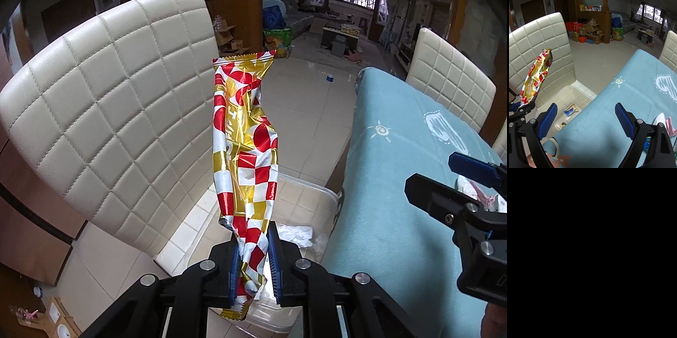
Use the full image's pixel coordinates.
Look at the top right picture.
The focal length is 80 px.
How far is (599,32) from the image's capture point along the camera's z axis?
5.868 ft

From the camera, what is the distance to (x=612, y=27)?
1952 mm

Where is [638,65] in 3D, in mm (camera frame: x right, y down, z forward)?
(189, -75, 306)

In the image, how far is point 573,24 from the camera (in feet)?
5.843

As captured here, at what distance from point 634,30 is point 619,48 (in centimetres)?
258.9

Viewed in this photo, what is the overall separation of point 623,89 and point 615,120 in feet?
0.323

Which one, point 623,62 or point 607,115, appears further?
point 623,62

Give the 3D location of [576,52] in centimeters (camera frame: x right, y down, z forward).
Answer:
(-34.7, -70.2, 173.8)

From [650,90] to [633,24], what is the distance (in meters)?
4.436

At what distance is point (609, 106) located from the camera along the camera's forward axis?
205 millimetres

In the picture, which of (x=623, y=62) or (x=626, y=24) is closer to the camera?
(x=623, y=62)

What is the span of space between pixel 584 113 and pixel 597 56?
1.571 meters

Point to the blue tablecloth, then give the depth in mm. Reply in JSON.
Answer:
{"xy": [633, 99], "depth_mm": 215}

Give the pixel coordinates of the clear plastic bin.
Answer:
(572, 91)

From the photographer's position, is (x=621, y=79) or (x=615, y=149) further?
(x=621, y=79)

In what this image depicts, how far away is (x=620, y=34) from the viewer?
201.4 centimetres

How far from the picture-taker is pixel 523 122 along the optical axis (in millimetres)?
84

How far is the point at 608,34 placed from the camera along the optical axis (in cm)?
184.5

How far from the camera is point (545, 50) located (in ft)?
0.650

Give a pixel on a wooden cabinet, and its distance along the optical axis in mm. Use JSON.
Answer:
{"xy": [593, 16], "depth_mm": 1593}
